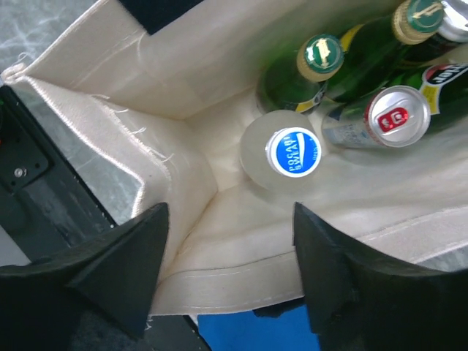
The gripper must shift which way to line up with the dark bottle at (376, 45), left or right?
Right.
does the gripper's pointing line pass within 1 inch of the blue cap at (293, 150)
Reply YES or NO.
NO.
Is the canvas bag at (118, 100) left or right of the gripper, and by how much?
2.5 inches to the left.
find the forward offset of the canvas bag at (118, 100) from the fingertips along the tool axis
2.2 inches.
How much approach distance remains between the fingertips and the dark bottle at (376, 45)?
5.6 inches.
